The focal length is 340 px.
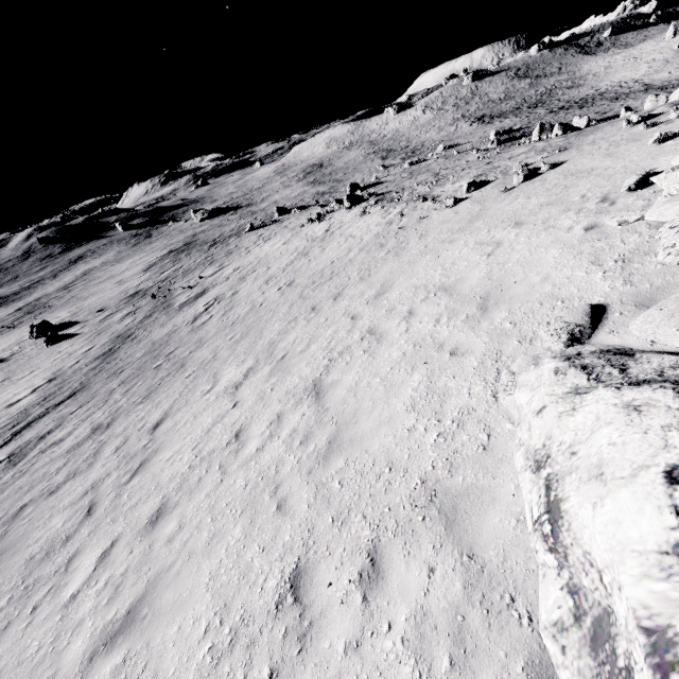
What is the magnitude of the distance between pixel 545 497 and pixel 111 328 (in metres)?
26.8

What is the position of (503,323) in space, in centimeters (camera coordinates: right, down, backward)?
(311, -31, -644)

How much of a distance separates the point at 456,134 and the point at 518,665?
73.4 meters

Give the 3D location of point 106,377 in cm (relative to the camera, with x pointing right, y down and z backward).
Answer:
(-1091, 176, -1591)

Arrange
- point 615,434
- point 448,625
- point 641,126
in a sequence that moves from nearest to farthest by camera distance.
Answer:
point 615,434, point 448,625, point 641,126

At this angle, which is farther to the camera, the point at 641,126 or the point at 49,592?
the point at 641,126

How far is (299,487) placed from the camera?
19.2 ft

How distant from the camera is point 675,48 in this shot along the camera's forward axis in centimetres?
5428

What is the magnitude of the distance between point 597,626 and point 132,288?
4138 centimetres

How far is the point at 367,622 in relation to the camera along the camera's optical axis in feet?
12.5

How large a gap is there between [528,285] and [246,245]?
31724 millimetres

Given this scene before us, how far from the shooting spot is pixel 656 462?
102 inches

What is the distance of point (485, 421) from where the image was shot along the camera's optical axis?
4.97 m

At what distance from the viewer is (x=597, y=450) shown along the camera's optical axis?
304 cm

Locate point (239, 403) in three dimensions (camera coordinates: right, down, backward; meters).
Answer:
(-2.74, 1.75, -9.28)

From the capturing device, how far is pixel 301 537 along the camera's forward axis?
5.07 meters

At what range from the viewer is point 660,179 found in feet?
22.0

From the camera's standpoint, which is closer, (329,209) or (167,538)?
(167,538)

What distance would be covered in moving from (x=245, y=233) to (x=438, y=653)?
4462 centimetres

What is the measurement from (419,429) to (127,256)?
66402mm

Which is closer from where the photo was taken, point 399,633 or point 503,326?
point 399,633

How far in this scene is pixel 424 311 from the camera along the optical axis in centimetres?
843

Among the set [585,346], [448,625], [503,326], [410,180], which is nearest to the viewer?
[448,625]
